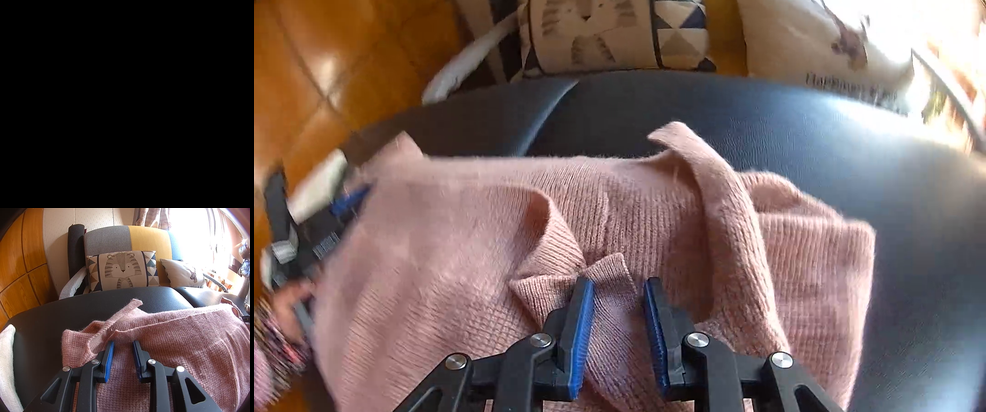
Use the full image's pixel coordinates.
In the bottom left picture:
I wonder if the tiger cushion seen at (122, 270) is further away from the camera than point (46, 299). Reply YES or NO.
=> NO
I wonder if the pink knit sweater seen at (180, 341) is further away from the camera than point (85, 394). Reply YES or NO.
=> YES
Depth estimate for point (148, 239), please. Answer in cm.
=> about 58.3 cm
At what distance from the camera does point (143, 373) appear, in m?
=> about 0.066 m
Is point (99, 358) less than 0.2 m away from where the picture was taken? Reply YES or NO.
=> YES
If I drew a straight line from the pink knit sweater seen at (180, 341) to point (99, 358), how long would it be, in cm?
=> about 9.1 cm
